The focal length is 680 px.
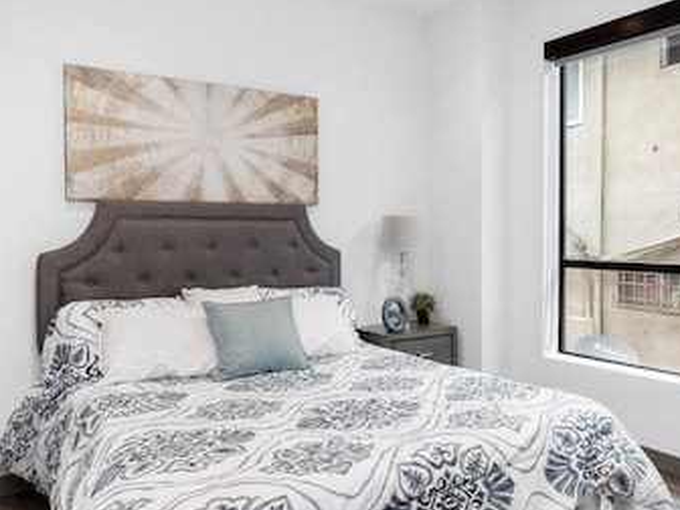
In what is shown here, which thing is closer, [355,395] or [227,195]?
[355,395]

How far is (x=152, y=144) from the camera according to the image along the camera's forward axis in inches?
142

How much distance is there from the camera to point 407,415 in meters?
2.29

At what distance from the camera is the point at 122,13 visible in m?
3.57

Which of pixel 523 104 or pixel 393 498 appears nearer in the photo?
pixel 393 498

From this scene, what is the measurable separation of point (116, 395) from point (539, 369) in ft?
8.05

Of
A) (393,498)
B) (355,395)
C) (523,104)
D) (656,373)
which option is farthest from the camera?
(523,104)

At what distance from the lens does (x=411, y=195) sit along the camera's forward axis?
4.51 metres

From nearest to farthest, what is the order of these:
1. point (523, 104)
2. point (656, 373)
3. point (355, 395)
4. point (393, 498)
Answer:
point (393, 498)
point (355, 395)
point (656, 373)
point (523, 104)

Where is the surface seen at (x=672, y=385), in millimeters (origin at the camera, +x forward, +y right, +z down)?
(3245, 1660, 651)

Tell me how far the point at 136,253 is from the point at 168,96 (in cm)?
83

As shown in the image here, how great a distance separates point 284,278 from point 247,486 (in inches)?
88.3

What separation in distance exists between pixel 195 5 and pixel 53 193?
124 centimetres

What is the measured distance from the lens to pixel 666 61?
3450mm

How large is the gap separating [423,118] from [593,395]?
6.85ft

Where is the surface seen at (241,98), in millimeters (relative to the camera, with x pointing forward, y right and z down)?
(3838, -528, -866)

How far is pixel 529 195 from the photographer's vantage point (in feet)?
13.5

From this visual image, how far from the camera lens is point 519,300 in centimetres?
419

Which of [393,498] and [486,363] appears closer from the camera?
[393,498]

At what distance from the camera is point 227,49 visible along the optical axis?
3849 millimetres

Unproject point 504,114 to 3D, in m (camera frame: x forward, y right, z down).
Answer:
(4.23, 1.05, -0.89)

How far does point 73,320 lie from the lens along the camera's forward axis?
10.6 feet

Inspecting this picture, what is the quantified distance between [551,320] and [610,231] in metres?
0.65
